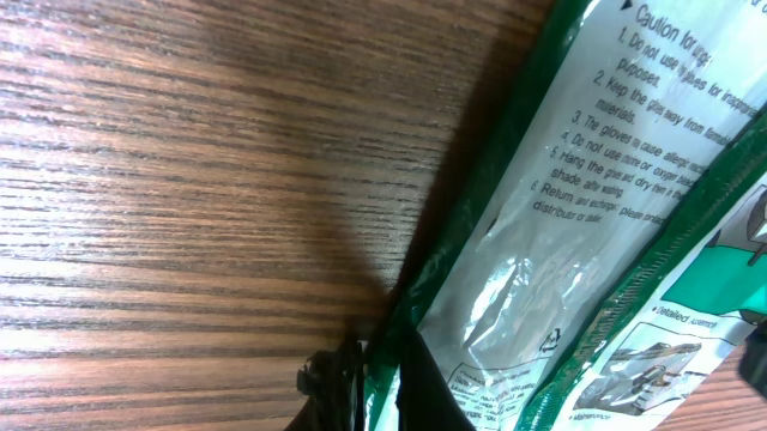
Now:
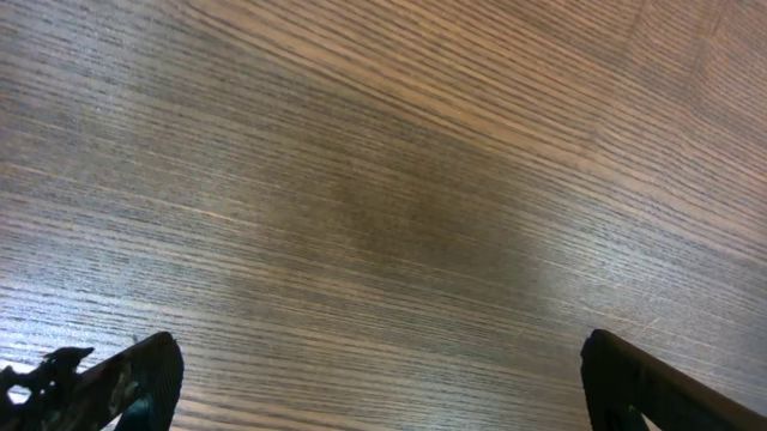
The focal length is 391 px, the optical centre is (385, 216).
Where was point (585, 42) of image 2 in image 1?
out of view
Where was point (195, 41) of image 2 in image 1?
out of view
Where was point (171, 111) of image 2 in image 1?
out of view
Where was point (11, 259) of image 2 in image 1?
out of view
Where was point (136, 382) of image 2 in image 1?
on the gripper
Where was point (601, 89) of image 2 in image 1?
out of view
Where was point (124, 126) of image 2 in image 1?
out of view
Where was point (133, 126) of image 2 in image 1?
out of view
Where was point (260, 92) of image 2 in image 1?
out of view
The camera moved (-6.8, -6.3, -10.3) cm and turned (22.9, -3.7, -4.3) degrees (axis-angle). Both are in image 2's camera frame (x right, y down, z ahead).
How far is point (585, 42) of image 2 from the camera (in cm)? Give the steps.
In image 1: out of view, so can't triangulate
Estimated depth ≈ 15.3 cm
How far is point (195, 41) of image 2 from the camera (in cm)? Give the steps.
In image 1: out of view, so can't triangulate
Estimated depth ≈ 12.2 cm
